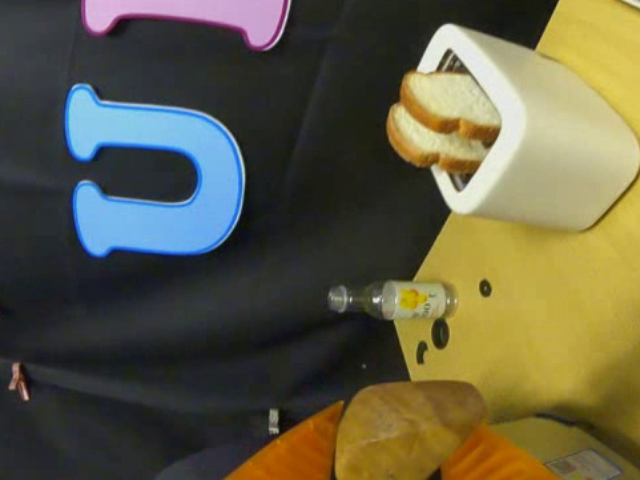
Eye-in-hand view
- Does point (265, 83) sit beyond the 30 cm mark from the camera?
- Yes.
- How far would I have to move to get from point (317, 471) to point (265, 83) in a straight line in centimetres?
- 54.3 cm.
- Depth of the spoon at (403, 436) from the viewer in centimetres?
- 8.6 cm.
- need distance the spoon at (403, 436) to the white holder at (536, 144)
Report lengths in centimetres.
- 25.8 cm.
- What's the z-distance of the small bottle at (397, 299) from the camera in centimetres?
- 57.9 cm.
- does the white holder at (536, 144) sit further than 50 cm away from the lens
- No.
